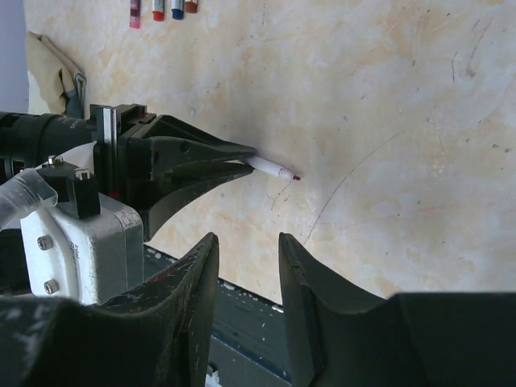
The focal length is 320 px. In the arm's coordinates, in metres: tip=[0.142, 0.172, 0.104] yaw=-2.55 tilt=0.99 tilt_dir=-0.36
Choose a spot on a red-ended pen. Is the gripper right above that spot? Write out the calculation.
Red-ended pen: pixel (135, 19)
Spot straight below the gripper: (343, 212)
Gap right in the picture: about -0.252 m
Gap up in the picture: about 0.190 m
Picture right, in the arm's axes = (cos(yaw), sin(yaw)) = (cos(-2.55), sin(-2.55)) = (-0.830, -0.558)
Picture up, in the arm's axes = (-sin(yaw), cos(yaw)) = (0.558, -0.830)
Move = gap right * picture right + gap up * picture up = -0.252 * (-0.830, -0.558) + 0.190 * (0.558, -0.830) = (0.315, -0.017) m
Goal = tip + move = (0.142, 0.172) + (0.315, -0.017) = (0.457, 0.155) m
Distance to move = sqrt(0.315^2 + (-0.017)^2) = 0.315 m
Lined up (within 0.02 m)? 0.315 >= 0.02, so no
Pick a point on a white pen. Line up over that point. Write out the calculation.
White pen: pixel (260, 164)
Spot straight below the gripper: (343, 212)
Gap right in the picture: about -0.071 m
Gap up in the picture: about 0.032 m
Picture right, in the arm's axes = (cos(yaw), sin(yaw)) = (cos(-2.55), sin(-2.55)) = (-0.830, -0.558)
Picture up, in the arm's axes = (-sin(yaw), cos(yaw)) = (0.558, -0.830)
Move = gap right * picture right + gap up * picture up = -0.071 * (-0.830, -0.558) + 0.032 * (0.558, -0.830) = (0.077, 0.013) m
Goal = tip + move = (0.142, 0.172) + (0.077, 0.013) = (0.219, 0.185) m
Distance to move = sqrt(0.077^2 + 0.013^2) = 0.078 m
Lined up before the move (within 0.02 m)? 0.078 >= 0.02, so no
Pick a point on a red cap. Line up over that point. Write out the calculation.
Red cap: pixel (158, 15)
Spot straight below the gripper: (343, 212)
Gap right in the picture: about -0.205 m
Gap up in the picture: about 0.181 m
Picture right, in the arm's axes = (cos(yaw), sin(yaw)) = (cos(-2.55), sin(-2.55)) = (-0.830, -0.558)
Picture up, in the arm's axes = (-sin(yaw), cos(yaw)) = (0.558, -0.830)
Move = gap right * picture right + gap up * picture up = -0.205 * (-0.830, -0.558) + 0.181 * (0.558, -0.830) = (0.271, -0.036) m
Goal = tip + move = (0.142, 0.172) + (0.271, -0.036) = (0.413, 0.136) m
Distance to move = sqrt(0.271^2 + (-0.036)^2) = 0.273 m
Lined up before the move (within 0.02 m)? 0.273 >= 0.02, so no
